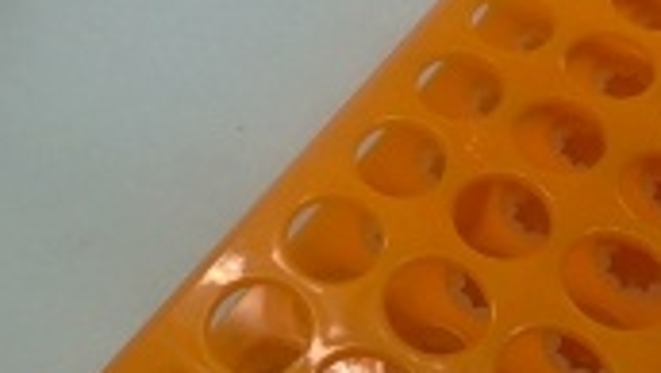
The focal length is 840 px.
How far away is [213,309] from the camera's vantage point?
0.507 ft

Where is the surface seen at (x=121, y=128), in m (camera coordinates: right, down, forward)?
(-0.061, -0.017, 0.238)

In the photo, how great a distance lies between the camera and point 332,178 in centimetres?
16.8

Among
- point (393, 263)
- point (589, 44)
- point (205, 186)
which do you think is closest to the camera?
point (393, 263)

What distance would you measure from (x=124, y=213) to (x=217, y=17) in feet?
0.24

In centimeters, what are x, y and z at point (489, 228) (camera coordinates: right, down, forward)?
(3.0, 0.7, 16.6)

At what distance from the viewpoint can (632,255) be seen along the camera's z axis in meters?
0.16

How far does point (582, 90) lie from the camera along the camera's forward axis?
177 mm

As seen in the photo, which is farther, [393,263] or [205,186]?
[205,186]

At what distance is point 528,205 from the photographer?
16.8 cm

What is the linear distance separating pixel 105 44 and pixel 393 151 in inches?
4.86

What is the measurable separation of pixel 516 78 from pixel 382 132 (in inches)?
1.21

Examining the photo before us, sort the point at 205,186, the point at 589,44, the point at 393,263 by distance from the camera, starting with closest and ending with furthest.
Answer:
the point at 393,263 < the point at 589,44 < the point at 205,186

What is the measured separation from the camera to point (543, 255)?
0.517ft

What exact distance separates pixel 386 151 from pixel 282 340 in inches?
1.76

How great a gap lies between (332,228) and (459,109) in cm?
4.0

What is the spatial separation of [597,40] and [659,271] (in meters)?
0.05

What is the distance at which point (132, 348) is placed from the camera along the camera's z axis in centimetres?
15.1

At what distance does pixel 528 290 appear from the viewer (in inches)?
6.09

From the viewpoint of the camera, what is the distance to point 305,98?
24.1 cm

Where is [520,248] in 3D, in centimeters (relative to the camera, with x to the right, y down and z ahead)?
(3.5, 1.1, 16.3)

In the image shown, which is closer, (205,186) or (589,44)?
(589,44)
